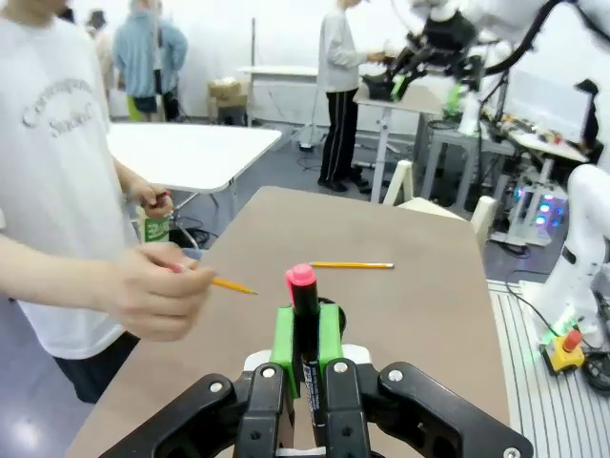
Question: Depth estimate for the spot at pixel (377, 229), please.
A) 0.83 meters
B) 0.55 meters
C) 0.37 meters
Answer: A

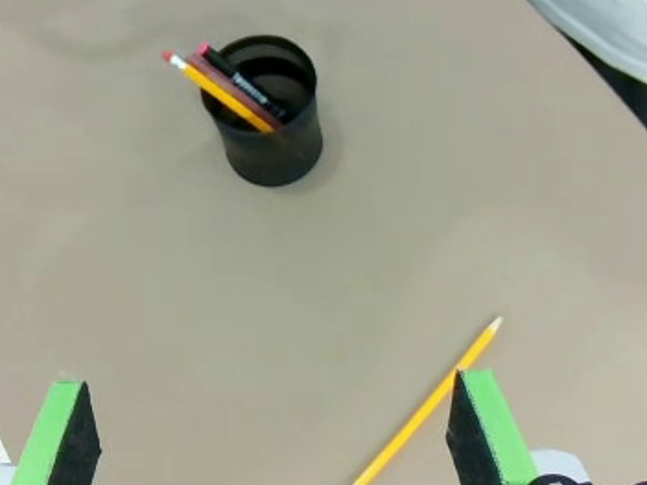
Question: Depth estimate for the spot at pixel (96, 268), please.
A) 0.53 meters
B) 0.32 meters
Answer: A

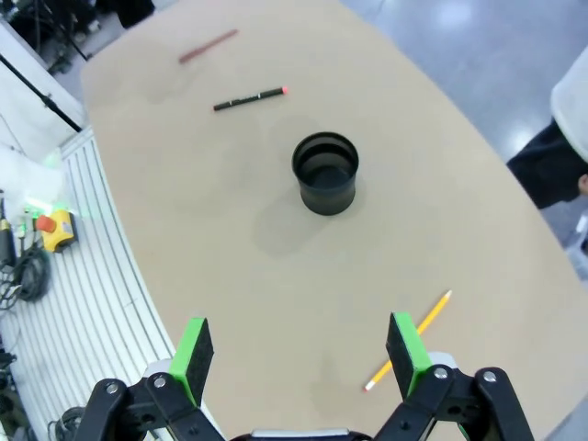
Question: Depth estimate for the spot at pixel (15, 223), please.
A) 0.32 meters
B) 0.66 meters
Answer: B

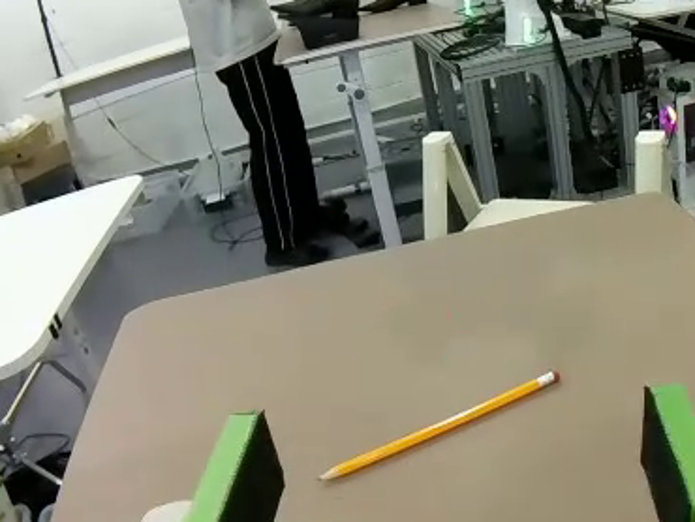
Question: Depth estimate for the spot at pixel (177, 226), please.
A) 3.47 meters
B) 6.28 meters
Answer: A

